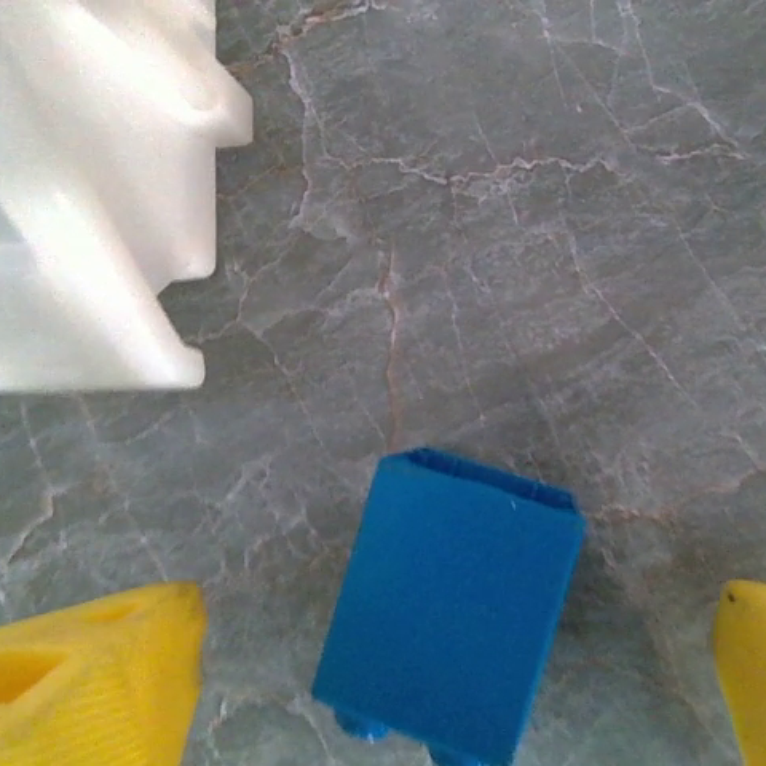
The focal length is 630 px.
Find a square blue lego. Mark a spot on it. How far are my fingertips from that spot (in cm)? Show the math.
Where the fingertips would meet: at (460, 612), depth: about 9.3 cm
Square blue lego: at (468, 546), depth: about 9.1 cm
Ahead = object depth - fingertip depth = 9.1 - 9.3 = -0.2 cm
Right of the fingertips: about 0.1 cm
Down from the fingertips: about -1.1 cm
Distance = sqrt(ahead^2 + right^2 + down^2) = sqrt((-0.2)^2 + 0.1^2 + (-1.1)^2) = 1.1 cm
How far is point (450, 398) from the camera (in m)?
0.12
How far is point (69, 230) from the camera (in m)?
0.08
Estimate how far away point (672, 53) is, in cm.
12.3
